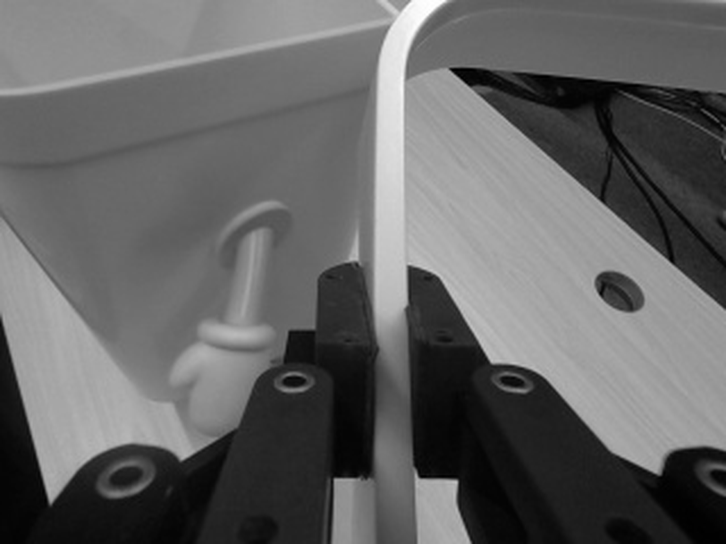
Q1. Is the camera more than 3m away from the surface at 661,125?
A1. no

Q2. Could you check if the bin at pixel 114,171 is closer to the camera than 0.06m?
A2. no

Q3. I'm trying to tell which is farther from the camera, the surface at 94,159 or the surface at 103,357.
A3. the surface at 103,357

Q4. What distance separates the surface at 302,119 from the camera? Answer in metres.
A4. 0.166m

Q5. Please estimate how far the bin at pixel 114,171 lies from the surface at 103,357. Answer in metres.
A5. 0.287m

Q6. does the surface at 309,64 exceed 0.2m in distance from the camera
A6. no

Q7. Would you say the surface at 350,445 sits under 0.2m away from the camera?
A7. yes

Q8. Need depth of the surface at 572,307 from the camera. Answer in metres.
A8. 0.484m

